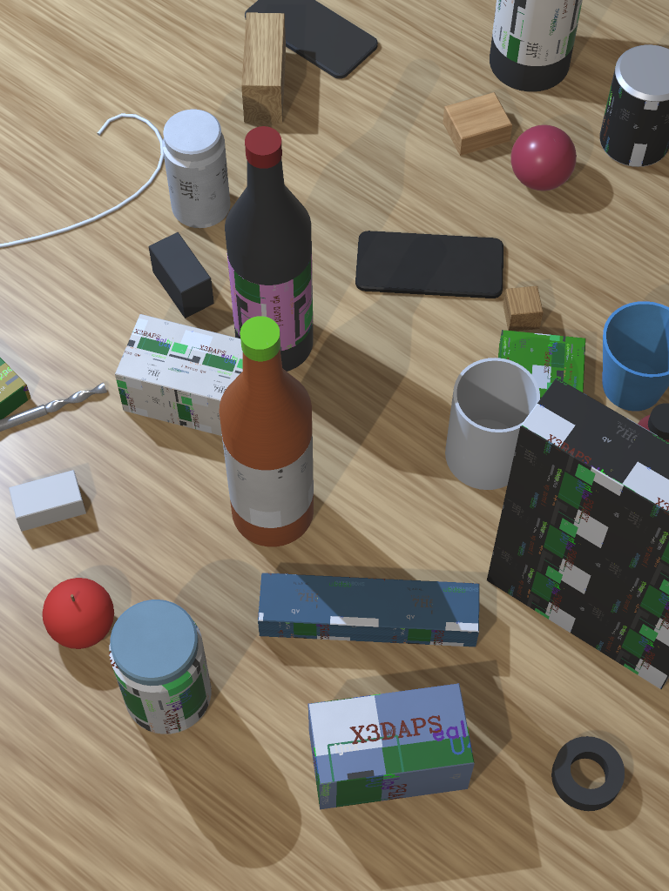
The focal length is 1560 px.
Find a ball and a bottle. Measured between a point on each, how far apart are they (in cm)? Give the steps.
Ball: pixel (543, 157), depth ≈ 156.4 cm
Bottle: pixel (271, 251), depth ≈ 134.1 cm
Gap across the image ≈ 29.1 cm
Depth gap = 156.4 − 134.1 = 22.3 cm
Straight-line distance = √(gap across the image² + depth gap²) = √(29.1² + 22.3²) = 36.7 cm
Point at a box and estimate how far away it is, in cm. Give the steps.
Location: (181, 275)
Edge pixels: (158, 241), (204, 308)
Span in the image = √((204 − 158)² + (308 − 241)²) = 81 px
True span ≈ 7.9 cm
Distance = focal length × true span / span in the image = 1560 × 7.9 / 81 = 152.1 cm
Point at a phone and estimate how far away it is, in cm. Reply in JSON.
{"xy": [320, 35], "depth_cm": 171.0}
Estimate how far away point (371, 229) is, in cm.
159.4
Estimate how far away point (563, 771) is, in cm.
130.3
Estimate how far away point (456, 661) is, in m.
1.369
